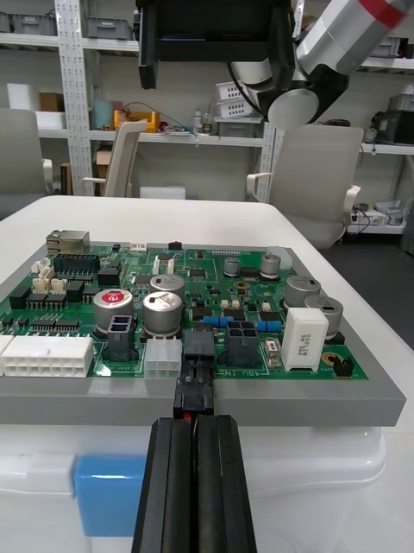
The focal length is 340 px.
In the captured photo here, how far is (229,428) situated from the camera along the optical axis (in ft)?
0.32

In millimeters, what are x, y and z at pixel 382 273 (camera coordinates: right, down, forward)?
(1372, -12, 2589)

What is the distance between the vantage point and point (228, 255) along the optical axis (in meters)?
0.25

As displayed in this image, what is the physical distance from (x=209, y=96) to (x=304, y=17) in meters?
0.96

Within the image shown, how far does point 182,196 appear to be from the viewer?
9.353 ft

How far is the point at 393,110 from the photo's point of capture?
2804mm

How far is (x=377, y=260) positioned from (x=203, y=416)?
10.167ft

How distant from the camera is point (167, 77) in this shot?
2821mm

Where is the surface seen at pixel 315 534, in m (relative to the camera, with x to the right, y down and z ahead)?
(0.065, 0.151, 0.194)

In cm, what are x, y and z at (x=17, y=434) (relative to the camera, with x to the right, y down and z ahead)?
(-8.2, 7.0, 14.7)

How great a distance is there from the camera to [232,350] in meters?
0.14

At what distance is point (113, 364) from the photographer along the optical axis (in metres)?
0.14

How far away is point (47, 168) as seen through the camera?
2.12 meters

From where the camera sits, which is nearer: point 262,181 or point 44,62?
point 262,181

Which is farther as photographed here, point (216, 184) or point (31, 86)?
point (216, 184)

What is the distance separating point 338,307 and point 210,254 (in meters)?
0.12

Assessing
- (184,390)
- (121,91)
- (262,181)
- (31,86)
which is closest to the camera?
(184,390)

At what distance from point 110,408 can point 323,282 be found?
0.51m

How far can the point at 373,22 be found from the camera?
0.45m

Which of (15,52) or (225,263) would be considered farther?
(15,52)

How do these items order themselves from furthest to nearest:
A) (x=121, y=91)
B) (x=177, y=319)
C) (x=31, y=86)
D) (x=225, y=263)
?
(x=121, y=91) > (x=31, y=86) > (x=225, y=263) > (x=177, y=319)

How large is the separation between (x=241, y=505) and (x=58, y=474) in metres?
0.11

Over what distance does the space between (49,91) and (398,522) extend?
3.31m
